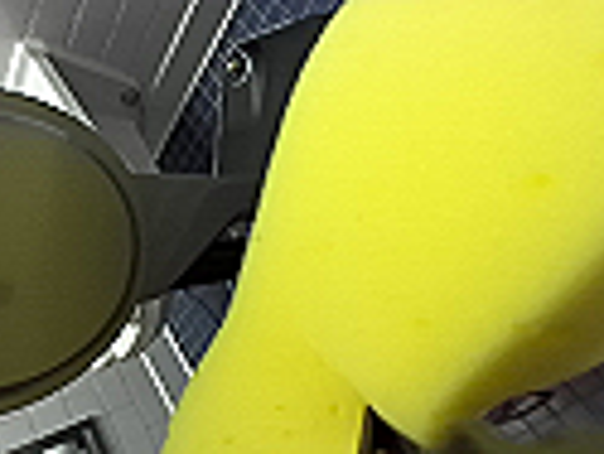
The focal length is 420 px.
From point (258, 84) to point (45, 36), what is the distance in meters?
0.556

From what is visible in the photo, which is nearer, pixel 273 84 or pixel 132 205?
pixel 132 205

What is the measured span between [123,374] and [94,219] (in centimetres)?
113.4

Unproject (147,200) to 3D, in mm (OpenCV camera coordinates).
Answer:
(-89, -15, 252)

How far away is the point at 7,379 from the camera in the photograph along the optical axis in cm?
17.9

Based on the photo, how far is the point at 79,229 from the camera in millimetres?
191

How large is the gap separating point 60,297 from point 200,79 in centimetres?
106.9

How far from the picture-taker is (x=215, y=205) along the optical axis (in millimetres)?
286

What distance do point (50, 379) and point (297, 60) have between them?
562 millimetres

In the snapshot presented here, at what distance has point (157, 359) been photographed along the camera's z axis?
1.193 meters

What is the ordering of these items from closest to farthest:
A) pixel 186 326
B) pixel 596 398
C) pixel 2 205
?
pixel 2 205 < pixel 596 398 < pixel 186 326

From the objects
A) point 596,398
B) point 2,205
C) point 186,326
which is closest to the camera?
point 2,205

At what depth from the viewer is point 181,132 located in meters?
1.218

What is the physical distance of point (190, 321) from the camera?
120.1 centimetres

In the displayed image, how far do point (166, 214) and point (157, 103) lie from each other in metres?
1.027

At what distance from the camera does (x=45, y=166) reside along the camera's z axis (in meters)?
0.179

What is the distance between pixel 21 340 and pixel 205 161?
1.013 metres

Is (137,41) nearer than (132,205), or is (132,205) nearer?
(132,205)

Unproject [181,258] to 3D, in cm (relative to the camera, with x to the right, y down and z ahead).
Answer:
(-7.6, 2.0, 27.4)

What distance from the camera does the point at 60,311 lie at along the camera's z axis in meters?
0.189

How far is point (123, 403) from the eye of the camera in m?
1.137

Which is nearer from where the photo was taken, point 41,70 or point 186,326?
point 41,70

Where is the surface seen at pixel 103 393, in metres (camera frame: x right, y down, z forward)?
(-0.517, 0.438, 1.137)
